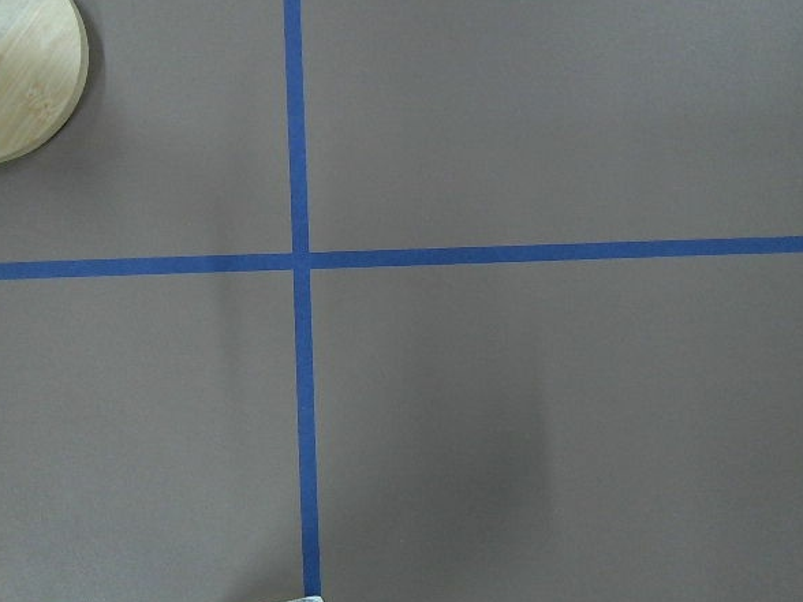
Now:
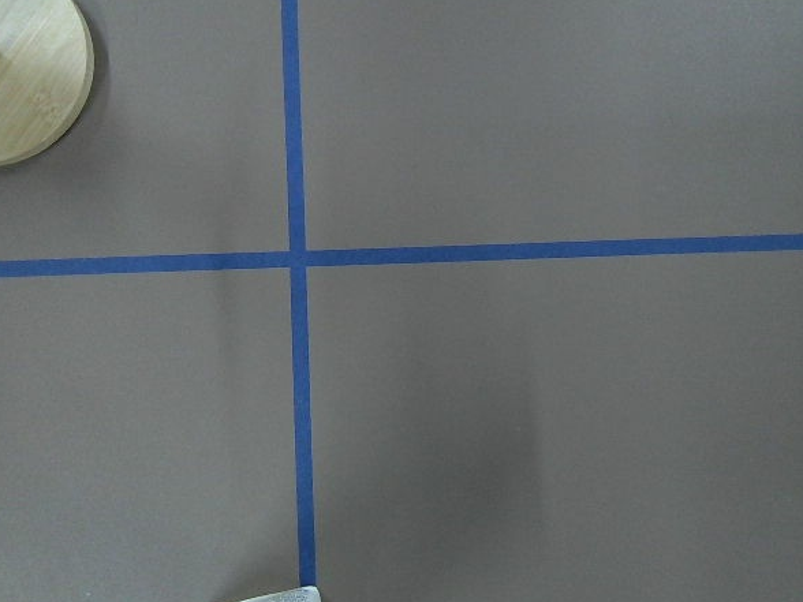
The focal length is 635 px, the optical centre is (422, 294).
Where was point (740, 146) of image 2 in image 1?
[757, 145]
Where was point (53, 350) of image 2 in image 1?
[49, 354]
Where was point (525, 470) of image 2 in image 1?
[534, 477]
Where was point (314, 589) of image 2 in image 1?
[319, 599]
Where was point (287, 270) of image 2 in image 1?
[290, 273]
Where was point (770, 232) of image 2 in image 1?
[787, 234]
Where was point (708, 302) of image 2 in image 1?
[722, 305]
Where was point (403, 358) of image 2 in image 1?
[410, 363]
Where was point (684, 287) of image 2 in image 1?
[698, 290]
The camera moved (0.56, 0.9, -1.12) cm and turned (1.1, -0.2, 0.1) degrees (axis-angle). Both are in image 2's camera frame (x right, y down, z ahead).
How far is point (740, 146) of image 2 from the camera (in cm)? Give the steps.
Same point in image 1: (757, 145)
Lens distortion: small
Corrected for the turn = (757, 145) rotated by (-1.1, 0.2, -0.1) degrees = (758, 157)
Shift in x = 758 - 740 = 18 px
Pixels from centre = 758 - 422 = 336 px
Depth = (focal length * move right - pixels from centre * move ahead) / shift = (635 * 0.56 - 336 * (-1.12)) / 18 = (355.6 - (-376.32)) / 18 = 731.92 / 18 = 40.7 cm
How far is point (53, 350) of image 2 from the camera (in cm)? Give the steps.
Same point in image 1: (49, 354)
Lens distortion: small
Corrected for the turn = (49, 354) rotated by (-1.1, 0.2, -0.1) degrees = (51, 367)
Shift in y = 367 - 350 = 17 px
Pixels from centre = 367 - 294 = 73 px
Depth = (focal length * move down - pixels from centre * move ahead) / shift = (635 * 0.9 - 73 * (-1.12)) / 17 = (571.5 - (-81.76)) / 17 = 653.26 / 17 = 38.4 cm
